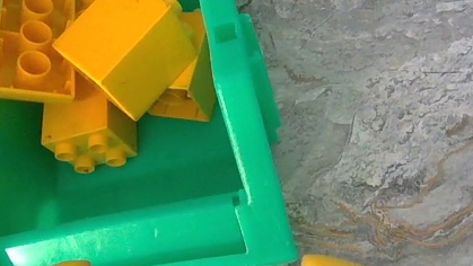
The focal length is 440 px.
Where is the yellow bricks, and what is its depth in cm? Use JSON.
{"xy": [123, 45], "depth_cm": 15.7}
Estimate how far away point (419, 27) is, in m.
0.19
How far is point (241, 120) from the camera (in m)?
0.13
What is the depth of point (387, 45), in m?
0.19
